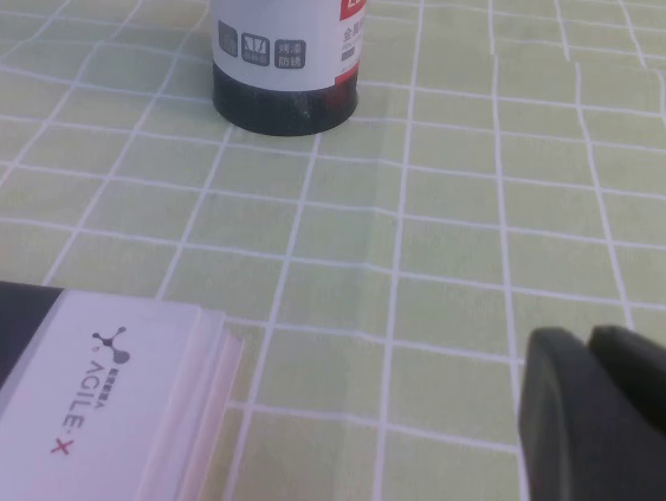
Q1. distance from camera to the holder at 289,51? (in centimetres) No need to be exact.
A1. 35 centimetres

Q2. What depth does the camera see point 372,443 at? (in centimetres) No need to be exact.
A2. 25 centimetres

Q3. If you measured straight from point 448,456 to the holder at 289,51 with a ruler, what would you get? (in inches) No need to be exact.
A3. 8 inches

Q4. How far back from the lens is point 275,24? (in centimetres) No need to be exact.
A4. 34 centimetres

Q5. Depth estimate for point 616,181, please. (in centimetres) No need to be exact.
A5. 37 centimetres

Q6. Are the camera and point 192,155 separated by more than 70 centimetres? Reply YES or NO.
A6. NO

